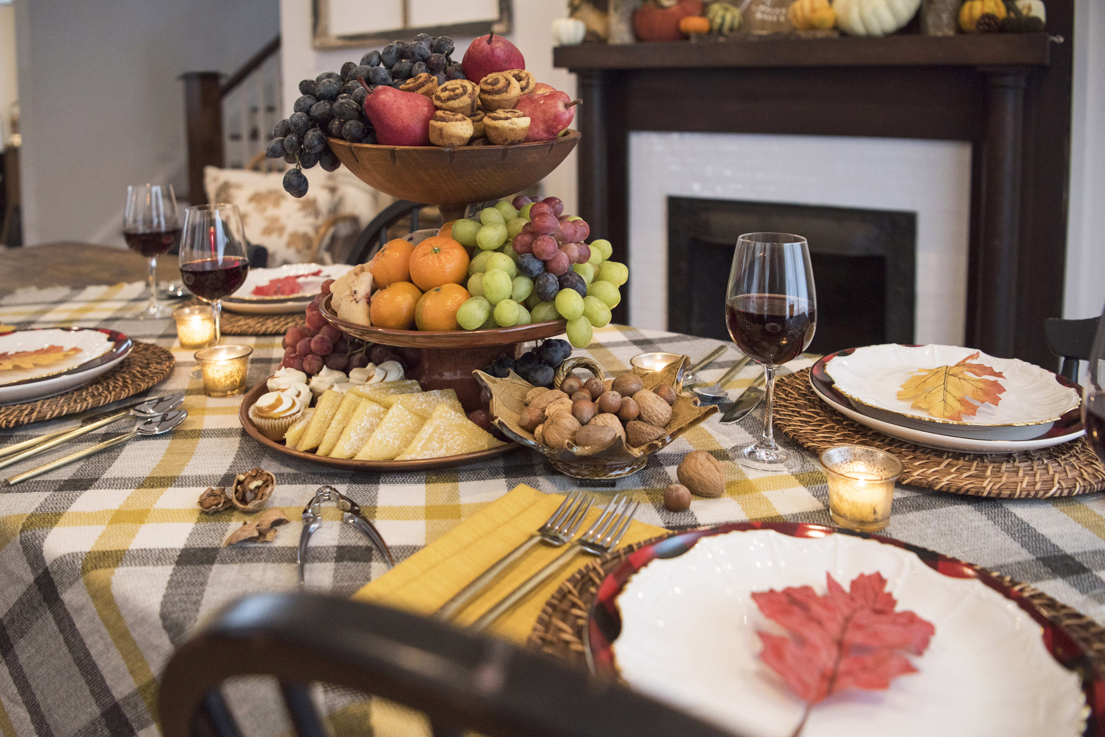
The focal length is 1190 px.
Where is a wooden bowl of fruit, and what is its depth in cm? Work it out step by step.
Pixel: (453, 169)
Endpoints: (352, 171), (559, 165)
Span in the image = sqrt((559 - 352)**2 + (171 - 165)**2) = 207 px
Real span ~ 20.4 cm
Distance from the camera = focal length * real span / span in the image = 1190 * 20.4 / 207 = 117.3 cm
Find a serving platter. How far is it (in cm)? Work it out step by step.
Pixel: (352, 463)
Endpoints: (242, 425), (512, 450)
Span in the image = sqrt((512 - 242)**2 + (450 - 425)**2) = 271 px
Real span ~ 24.8 cm
Distance from the camera = focal length * real span / span in the image = 1190 * 24.8 / 271 = 108.9 cm
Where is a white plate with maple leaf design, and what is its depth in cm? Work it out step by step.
Pixel: (988, 421)
Endpoints: (824, 370), (1076, 408)
Span in the image = sqrt((1076 - 824)**2 + (408 - 370)**2) = 255 px
Real span ~ 24.8 cm
Distance from the camera = focal length * real span / span in the image = 1190 * 24.8 / 255 = 115.7 cm
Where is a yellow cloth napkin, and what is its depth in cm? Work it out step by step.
Pixel: (481, 555)
Endpoints: (352, 597), (666, 530)
Span in the image = sqrt((666 - 352)**2 + (597 - 530)**2) = 321 px
Real span ~ 24.2 cm
Distance from the camera = focal length * real span / span in the image = 1190 * 24.2 / 321 = 89.7 cm
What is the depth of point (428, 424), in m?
1.103
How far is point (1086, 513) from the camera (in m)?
0.987
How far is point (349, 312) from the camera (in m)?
1.166
